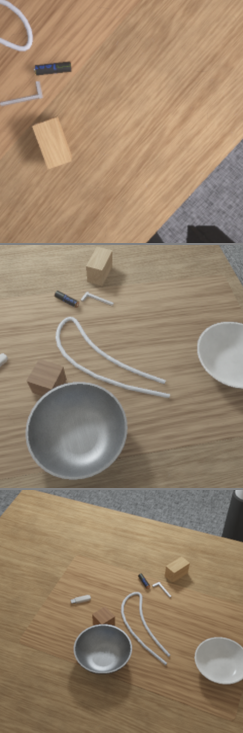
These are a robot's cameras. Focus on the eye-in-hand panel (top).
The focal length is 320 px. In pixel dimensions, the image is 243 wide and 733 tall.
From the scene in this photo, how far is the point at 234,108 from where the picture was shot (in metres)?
0.48

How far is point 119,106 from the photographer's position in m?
0.45

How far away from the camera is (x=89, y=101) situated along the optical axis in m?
0.45

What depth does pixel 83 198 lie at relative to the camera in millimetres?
453

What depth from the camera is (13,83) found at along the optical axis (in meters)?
0.43

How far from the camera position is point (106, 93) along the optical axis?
44.8cm

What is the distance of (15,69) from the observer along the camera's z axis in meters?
0.42

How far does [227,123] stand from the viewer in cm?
47.7
